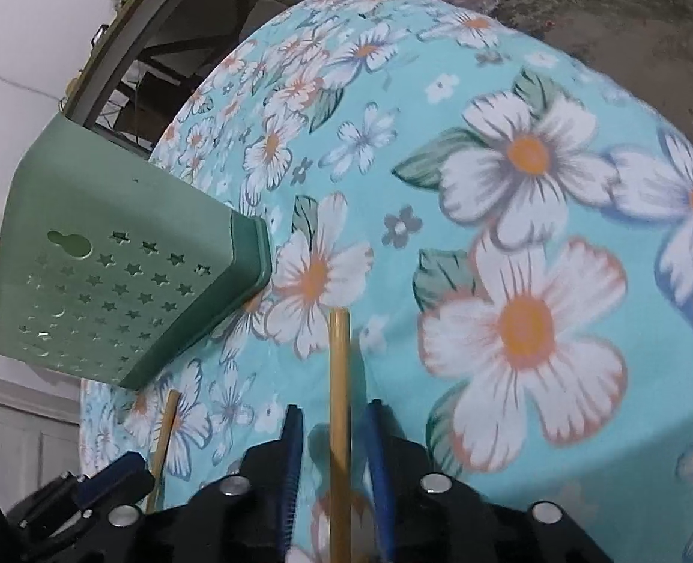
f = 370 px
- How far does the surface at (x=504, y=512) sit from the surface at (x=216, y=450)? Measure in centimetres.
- 14.5 cm.
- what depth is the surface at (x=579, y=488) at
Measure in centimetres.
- 6.8 cm.
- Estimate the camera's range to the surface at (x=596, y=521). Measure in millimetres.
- 61 mm.
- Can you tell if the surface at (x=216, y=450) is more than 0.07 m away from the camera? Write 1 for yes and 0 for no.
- 1
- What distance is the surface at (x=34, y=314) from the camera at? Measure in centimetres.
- 16.5 cm.
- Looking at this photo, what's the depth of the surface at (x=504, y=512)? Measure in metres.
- 0.068 m.
